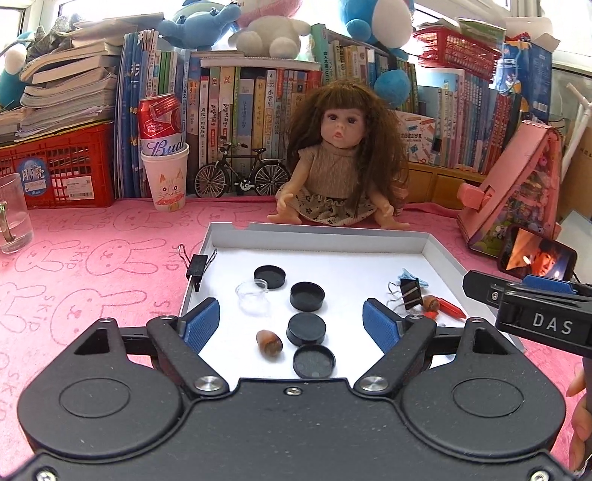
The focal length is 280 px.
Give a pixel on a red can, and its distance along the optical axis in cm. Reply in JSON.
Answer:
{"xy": [160, 125], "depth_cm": 33.7}

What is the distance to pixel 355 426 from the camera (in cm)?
4.7

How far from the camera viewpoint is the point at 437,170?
20.63 inches

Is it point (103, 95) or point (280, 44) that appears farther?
point (280, 44)

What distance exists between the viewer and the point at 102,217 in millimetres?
378

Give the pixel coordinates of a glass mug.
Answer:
(10, 215)

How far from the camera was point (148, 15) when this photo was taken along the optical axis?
316 millimetres

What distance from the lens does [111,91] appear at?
1.115 feet

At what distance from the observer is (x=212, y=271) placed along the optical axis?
0.974 ft

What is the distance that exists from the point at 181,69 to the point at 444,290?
0.518 meters

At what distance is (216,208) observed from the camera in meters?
0.440

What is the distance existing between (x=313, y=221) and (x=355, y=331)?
0.221 metres

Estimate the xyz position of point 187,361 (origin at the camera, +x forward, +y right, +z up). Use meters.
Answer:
(0.068, -0.030, -0.033)

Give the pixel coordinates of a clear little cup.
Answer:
(251, 295)

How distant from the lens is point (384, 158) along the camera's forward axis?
0.396 m

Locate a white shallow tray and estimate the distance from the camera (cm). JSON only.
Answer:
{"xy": [332, 234], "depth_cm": 35.3}

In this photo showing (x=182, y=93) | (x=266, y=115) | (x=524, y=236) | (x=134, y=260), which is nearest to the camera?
(x=134, y=260)

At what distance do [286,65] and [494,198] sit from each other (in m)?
0.416

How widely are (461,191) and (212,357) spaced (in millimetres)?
458

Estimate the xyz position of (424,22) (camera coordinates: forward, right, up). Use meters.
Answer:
(0.466, 0.311, 0.518)

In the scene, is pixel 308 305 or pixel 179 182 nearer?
pixel 308 305

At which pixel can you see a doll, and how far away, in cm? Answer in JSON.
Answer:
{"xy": [332, 162], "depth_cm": 41.6}
